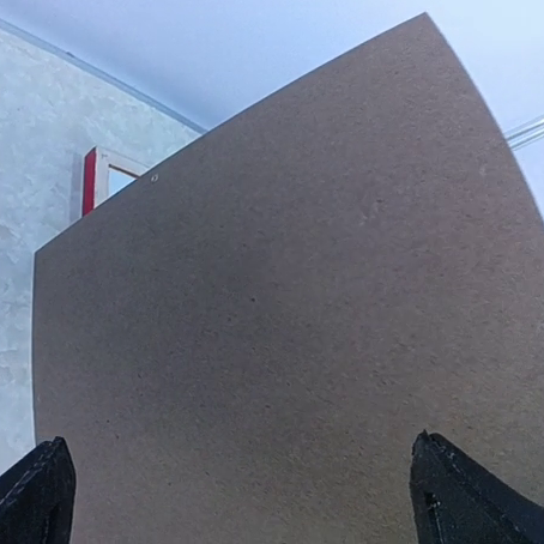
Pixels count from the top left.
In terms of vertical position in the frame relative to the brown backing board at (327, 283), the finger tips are further down.
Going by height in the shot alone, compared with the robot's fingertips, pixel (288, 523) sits lower.
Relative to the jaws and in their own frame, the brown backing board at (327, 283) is 3.2 cm to the right, 1.4 cm up and 6.6 cm forward.
